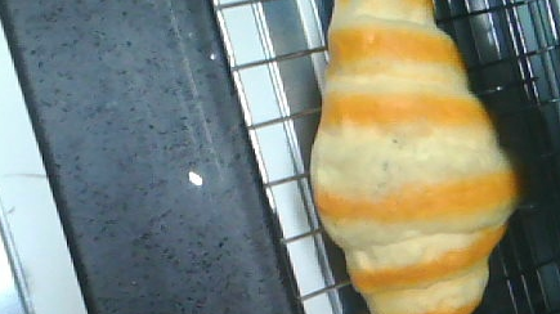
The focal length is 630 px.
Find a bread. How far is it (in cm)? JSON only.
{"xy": [415, 178], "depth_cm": 20.9}
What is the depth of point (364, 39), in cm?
21.8
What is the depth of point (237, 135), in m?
0.310
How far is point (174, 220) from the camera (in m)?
0.295
